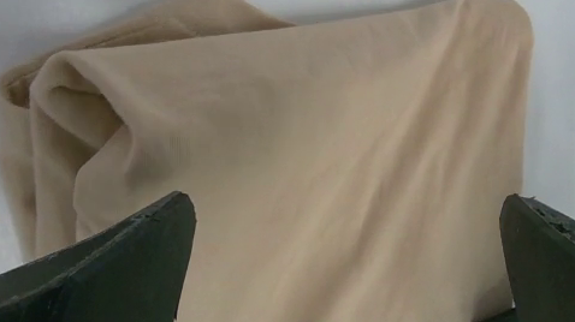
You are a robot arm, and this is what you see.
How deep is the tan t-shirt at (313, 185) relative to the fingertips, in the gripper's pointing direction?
4.9 centimetres

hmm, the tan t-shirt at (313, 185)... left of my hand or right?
left

